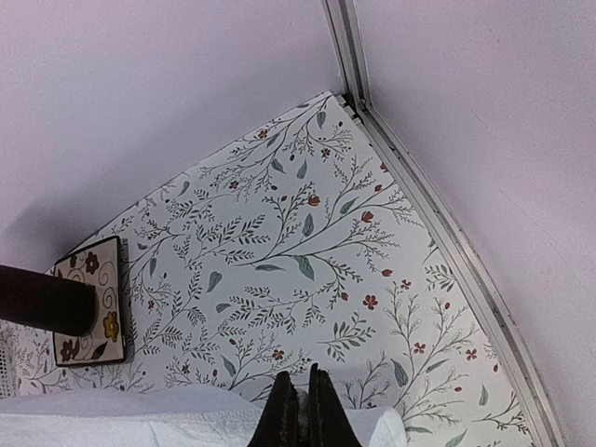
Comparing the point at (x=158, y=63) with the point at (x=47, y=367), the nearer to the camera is the point at (x=158, y=63).
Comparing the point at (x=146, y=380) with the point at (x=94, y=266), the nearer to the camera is the point at (x=146, y=380).
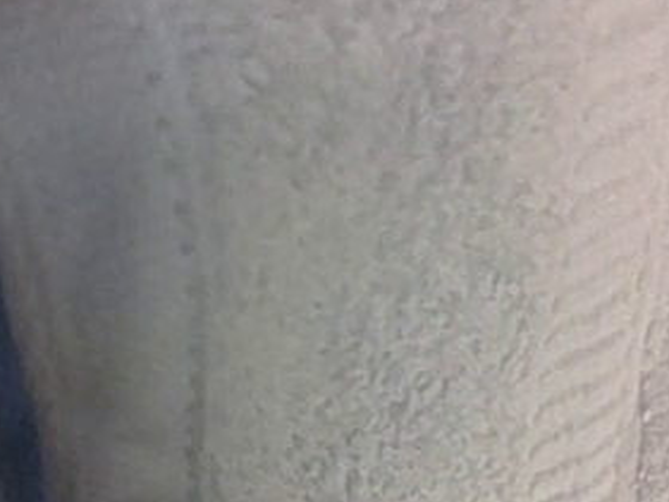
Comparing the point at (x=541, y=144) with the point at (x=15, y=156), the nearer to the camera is the point at (x=15, y=156).
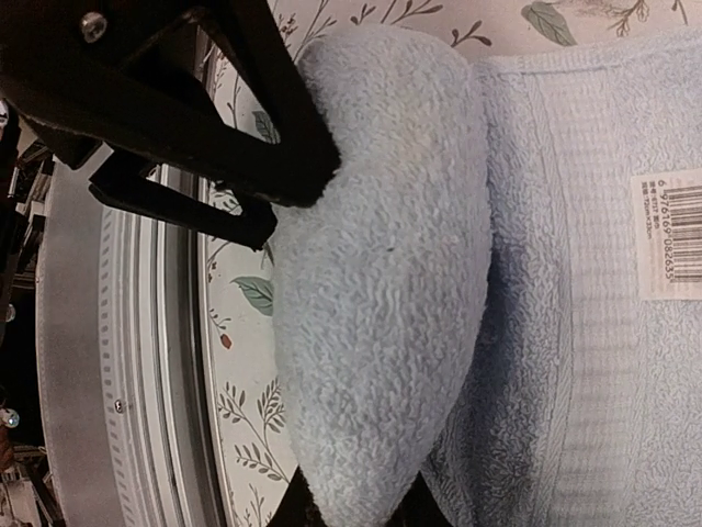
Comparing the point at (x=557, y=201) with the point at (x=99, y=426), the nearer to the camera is the point at (x=557, y=201).
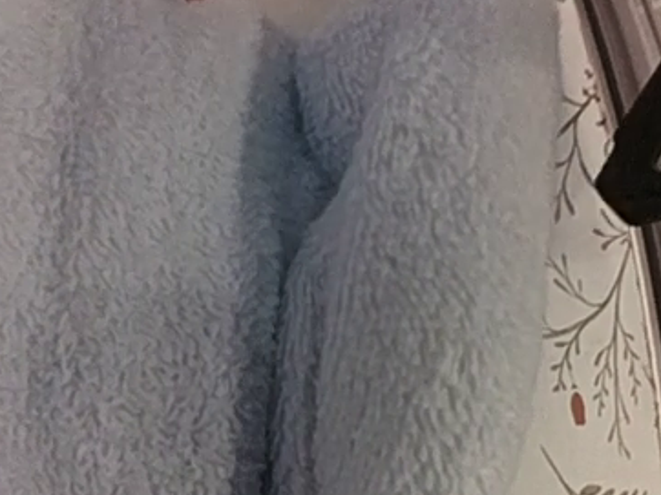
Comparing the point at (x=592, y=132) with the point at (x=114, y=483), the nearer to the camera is the point at (x=114, y=483).
